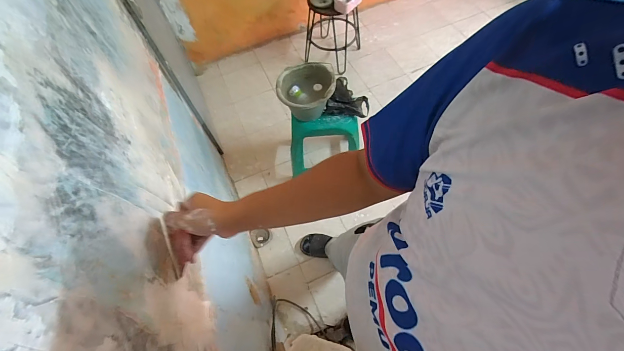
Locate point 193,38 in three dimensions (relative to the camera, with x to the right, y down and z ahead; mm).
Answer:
(-862, -1000, 2095)

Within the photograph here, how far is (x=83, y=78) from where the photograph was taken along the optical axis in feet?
1.621

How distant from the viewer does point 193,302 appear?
57.1cm

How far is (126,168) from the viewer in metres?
0.516

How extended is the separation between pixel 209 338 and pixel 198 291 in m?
0.094

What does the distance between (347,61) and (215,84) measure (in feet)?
3.170

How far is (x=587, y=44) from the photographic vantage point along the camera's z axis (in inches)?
6.75

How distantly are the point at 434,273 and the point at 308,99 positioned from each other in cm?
113.1

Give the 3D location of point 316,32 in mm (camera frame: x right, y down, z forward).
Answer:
(36, -1138, 2282)

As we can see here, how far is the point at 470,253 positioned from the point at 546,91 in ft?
0.389

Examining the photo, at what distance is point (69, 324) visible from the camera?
266 millimetres

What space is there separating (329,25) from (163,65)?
4.900 feet

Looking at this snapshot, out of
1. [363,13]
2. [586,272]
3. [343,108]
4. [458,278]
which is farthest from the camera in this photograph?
[363,13]

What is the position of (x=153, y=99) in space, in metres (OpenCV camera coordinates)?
(-0.476, -0.227, 0.863)

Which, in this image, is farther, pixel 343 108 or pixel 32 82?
pixel 343 108

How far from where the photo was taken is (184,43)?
2.073 metres

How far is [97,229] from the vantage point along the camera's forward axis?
1.197ft

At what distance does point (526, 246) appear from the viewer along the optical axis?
0.580 feet

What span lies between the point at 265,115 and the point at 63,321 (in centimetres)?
177.5

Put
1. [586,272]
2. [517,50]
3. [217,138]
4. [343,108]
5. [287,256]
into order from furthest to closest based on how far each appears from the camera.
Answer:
[217,138], [287,256], [343,108], [517,50], [586,272]

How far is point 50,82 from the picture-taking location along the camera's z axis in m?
0.394

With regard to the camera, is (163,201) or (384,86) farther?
(384,86)

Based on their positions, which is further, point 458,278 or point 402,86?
point 402,86
